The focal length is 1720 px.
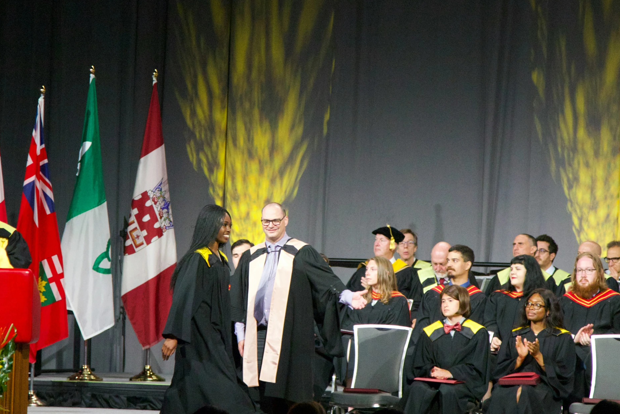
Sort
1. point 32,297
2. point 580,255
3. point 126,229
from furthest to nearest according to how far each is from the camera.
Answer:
point 126,229 > point 580,255 > point 32,297

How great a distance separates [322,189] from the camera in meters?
18.2

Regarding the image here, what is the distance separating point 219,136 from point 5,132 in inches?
89.0

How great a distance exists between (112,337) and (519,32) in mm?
5211

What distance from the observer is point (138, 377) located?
1468cm

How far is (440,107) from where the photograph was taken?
18211mm

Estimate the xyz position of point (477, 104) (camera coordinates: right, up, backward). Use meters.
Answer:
(1.76, 1.08, -18.01)

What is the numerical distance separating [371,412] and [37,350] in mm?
3640

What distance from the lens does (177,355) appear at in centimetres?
1037

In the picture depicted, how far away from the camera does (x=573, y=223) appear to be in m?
17.6

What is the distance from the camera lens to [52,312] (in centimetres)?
1366

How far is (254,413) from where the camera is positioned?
33.9 feet

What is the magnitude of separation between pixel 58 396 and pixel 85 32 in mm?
5314

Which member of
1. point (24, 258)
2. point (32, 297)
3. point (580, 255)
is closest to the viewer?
point (32, 297)

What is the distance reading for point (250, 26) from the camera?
723 inches

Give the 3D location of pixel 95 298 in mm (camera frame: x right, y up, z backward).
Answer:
(-1807, -772, -14504)

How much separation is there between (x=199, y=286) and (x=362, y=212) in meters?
8.08

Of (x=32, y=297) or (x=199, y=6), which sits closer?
(x=32, y=297)

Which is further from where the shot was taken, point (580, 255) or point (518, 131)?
point (518, 131)

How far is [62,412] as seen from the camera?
12.9 meters

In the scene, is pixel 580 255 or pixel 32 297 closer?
pixel 32 297

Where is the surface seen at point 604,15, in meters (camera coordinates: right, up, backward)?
(3.00, 1.95, -17.55)

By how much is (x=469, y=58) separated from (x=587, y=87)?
1.28m
